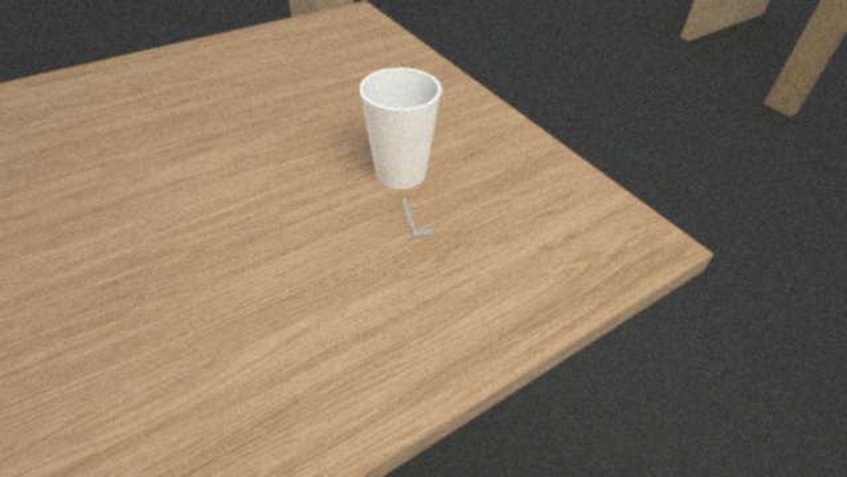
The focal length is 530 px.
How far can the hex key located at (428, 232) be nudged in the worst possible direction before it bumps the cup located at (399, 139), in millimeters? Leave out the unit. 22
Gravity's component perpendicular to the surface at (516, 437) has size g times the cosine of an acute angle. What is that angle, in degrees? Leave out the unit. 0
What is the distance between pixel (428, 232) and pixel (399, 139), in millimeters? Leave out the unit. 103
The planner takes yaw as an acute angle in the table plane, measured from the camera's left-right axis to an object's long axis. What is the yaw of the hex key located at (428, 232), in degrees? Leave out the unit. 76
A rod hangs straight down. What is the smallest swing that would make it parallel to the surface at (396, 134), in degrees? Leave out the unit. 7
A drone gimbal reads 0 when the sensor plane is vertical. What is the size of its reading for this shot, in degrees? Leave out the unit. 46
